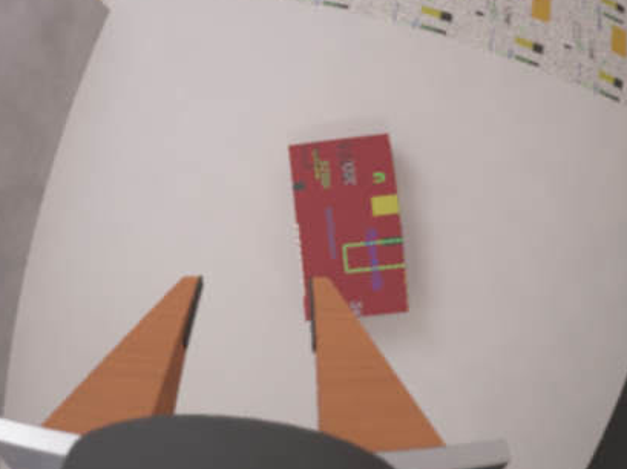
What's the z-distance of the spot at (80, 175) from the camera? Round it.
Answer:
50 cm.
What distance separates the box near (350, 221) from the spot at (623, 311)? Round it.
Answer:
35 cm.
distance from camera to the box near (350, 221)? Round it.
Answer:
43 cm.
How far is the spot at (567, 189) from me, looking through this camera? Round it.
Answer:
44 cm.
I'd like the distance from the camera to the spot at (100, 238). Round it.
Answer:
49 cm.
